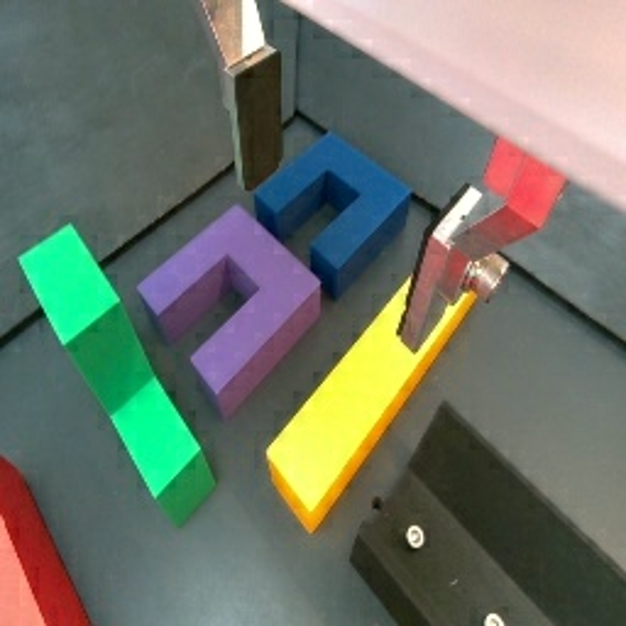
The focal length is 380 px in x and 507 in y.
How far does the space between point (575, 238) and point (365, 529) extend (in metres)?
0.254

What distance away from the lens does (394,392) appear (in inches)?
9.36

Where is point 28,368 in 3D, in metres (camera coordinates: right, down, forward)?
(-0.213, 0.030, 0.291)

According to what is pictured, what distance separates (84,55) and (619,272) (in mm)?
451

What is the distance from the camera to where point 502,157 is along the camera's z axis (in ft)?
0.304

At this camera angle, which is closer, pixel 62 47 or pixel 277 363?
pixel 277 363

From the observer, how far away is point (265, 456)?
258 mm

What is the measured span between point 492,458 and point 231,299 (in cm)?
21.1

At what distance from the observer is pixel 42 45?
0.998ft

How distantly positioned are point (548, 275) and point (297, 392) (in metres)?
0.221

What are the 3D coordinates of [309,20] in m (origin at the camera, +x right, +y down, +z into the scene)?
(0.004, -0.250, 0.429)

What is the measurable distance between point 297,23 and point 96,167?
250mm

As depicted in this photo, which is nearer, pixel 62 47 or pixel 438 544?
pixel 438 544

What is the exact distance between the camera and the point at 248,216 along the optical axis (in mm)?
323

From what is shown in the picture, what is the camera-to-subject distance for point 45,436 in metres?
0.265

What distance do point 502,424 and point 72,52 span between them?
0.402 metres

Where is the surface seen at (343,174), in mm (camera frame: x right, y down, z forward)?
(34, -96, 347)

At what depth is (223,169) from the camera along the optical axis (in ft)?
1.280

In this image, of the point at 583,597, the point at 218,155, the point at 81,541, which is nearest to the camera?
the point at 583,597

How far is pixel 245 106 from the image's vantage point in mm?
152

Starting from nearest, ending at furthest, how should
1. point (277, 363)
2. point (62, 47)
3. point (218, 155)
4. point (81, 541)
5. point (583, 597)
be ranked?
point (583, 597) < point (81, 541) < point (277, 363) < point (62, 47) < point (218, 155)

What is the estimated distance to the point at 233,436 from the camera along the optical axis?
265 mm

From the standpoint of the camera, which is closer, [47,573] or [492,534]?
[47,573]
